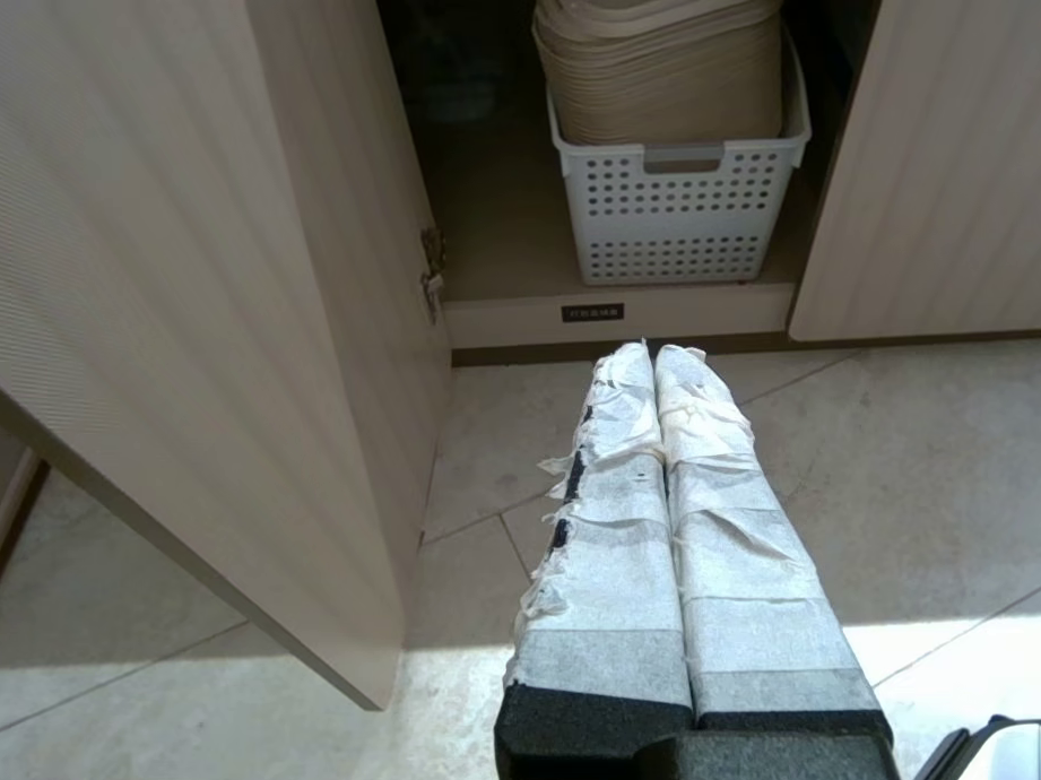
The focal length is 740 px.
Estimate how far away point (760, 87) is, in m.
0.733
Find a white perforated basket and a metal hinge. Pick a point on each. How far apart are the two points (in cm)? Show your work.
White perforated basket: at (673, 205), depth ≈ 78.9 cm
Metal hinge: at (432, 239), depth ≈ 78.4 cm
Offset in the image plane ≈ 26.0 cm
Depth offset = 78.9 - 78.4 = 0.5 cm
Straight-line distance = √(offset in the image plane² + depth offset²) = √(26.0² + 0.5²) = 26.0 cm
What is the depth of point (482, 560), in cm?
78.8
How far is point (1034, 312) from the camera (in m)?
0.848
